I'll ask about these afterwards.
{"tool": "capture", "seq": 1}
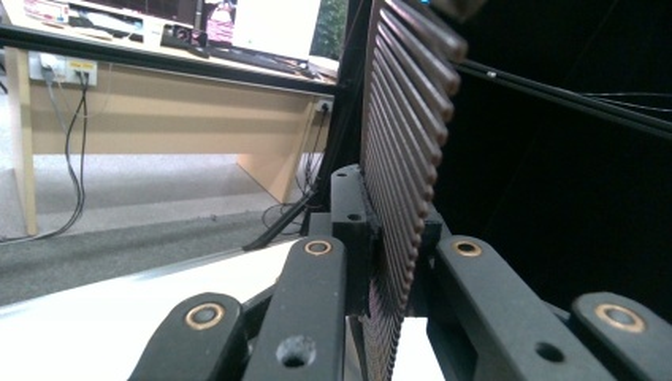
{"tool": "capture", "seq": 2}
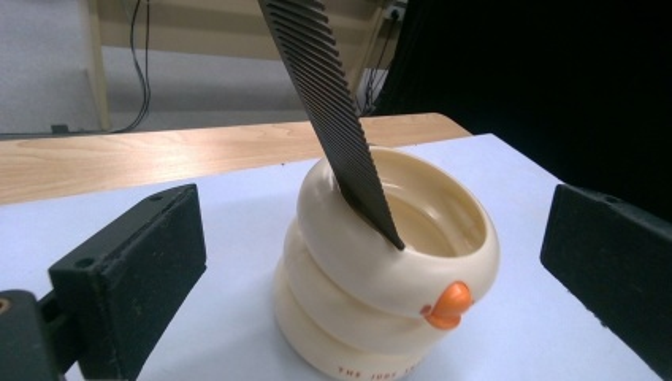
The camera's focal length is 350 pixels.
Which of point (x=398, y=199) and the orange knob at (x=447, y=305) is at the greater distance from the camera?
point (x=398, y=199)
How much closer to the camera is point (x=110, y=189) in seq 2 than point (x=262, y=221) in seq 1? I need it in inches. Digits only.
62.5
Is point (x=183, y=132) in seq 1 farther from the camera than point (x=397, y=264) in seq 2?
Yes.
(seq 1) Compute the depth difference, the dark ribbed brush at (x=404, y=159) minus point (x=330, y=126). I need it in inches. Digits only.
-59.0
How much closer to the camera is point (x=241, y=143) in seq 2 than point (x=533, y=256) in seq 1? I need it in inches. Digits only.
29.6
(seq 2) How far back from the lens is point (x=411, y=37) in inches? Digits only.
53.6
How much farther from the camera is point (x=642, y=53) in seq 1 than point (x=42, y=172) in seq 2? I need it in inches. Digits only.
26.1
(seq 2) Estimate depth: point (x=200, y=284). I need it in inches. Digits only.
8.2
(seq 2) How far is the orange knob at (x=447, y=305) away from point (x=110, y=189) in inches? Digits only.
9.9
